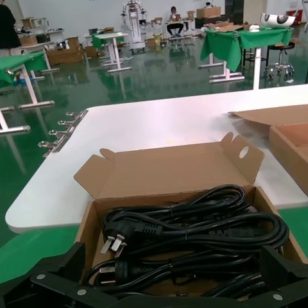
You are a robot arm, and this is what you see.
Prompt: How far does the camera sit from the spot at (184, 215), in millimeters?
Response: 334 millimeters

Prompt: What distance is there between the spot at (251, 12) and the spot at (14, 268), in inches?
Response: 245.1 inches

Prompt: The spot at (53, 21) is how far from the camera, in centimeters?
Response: 595.1 centimeters

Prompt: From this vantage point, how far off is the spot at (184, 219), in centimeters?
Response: 33.8 centimeters

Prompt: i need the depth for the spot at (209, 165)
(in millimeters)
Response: 443 millimeters

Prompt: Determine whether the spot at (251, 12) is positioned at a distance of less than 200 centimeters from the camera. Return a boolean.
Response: false

